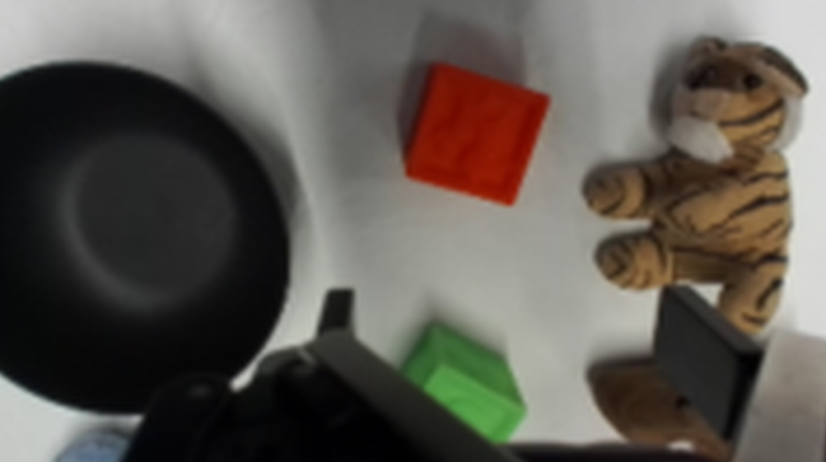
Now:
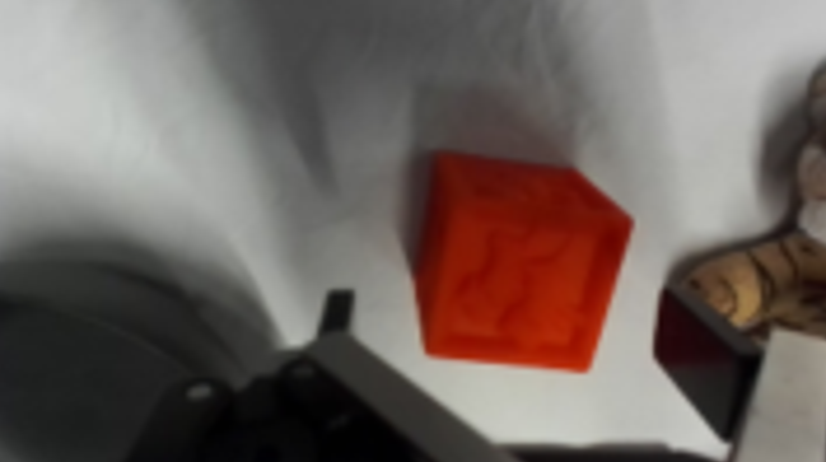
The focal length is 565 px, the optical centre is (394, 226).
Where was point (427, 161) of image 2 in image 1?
[423, 68]
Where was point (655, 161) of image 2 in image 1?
[580, 91]
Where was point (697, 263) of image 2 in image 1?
[605, 170]
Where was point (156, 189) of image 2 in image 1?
[236, 59]
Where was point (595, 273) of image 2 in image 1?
[522, 130]
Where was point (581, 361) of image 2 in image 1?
[508, 197]
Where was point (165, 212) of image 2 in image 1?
[239, 77]
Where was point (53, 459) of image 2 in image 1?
[116, 259]
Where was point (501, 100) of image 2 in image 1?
[480, 31]
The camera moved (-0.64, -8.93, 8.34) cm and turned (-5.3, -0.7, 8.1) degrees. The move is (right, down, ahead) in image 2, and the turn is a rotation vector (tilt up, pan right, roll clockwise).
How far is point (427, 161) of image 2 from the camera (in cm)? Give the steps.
Match in image 1: (423, 68)
Lens distortion: small
With the camera's turn undone = (423, 68) rotated by (5.3, 0.7, -8.1) degrees = (404, 7)
Shift in y = 7 - 161 = -154 px
Pixels from centre = 7 - 226 = -219 px
Depth = (focal length * move down - pixels from centre * move ahead) / shift = (565 * (-8.93) - (-219) * 8.34) / (-154) = (-5045.45 - (-1826.46)) / (-154) = -3218.99 / (-154) = 20.9 cm
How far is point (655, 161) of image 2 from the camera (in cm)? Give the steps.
Match in image 1: (580, 91)
Lens distortion: small
With the camera's turn undone = (580, 91) rotated by (5.3, 0.7, -8.1) degrees = (568, 7)
Shift in y = 7 - 161 = -154 px
Pixels from centre = 7 - 226 = -219 px
Depth = (focal length * move down - pixels from centre * move ahead) / shift = (565 * (-8.93) - (-219) * 8.34) / (-154) = (-5045.45 - (-1826.46)) / (-154) = -3218.99 / (-154) = 20.9 cm
